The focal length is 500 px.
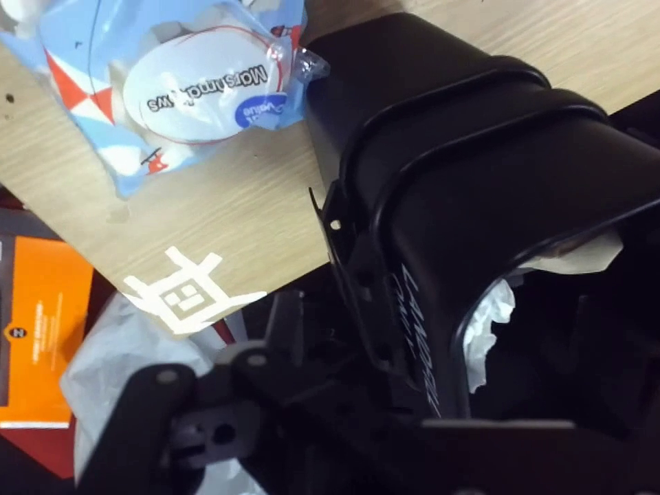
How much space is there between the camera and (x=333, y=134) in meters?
0.28

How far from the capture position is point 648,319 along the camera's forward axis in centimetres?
24.3

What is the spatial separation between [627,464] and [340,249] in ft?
0.67

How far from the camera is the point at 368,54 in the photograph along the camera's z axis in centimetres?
31.6

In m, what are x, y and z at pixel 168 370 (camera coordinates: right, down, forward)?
(-0.034, 0.026, 0.108)

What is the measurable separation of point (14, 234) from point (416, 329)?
513 mm

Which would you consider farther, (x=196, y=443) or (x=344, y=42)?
(x=344, y=42)

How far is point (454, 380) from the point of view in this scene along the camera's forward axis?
0.19 metres

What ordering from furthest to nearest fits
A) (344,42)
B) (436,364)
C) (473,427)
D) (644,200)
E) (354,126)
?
(344,42)
(354,126)
(436,364)
(644,200)
(473,427)

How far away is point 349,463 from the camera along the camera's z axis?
0.270 ft

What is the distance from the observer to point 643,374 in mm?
123

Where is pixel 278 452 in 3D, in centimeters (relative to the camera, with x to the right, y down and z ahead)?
(-1.1, 4.4, 10.8)

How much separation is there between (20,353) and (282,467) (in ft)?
2.21

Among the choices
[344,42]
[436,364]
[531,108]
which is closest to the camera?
[436,364]

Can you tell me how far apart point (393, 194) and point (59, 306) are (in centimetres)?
54.9

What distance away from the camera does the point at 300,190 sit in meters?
0.46

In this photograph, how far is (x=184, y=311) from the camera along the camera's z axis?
20.02 inches

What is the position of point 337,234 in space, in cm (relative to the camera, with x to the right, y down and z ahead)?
(0.4, -0.7, 27.4)

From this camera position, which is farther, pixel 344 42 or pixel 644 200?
pixel 344 42

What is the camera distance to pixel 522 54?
437mm

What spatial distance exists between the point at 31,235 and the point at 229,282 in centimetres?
24.2

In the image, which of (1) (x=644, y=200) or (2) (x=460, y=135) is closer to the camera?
(1) (x=644, y=200)

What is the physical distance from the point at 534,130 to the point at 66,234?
37.0 centimetres
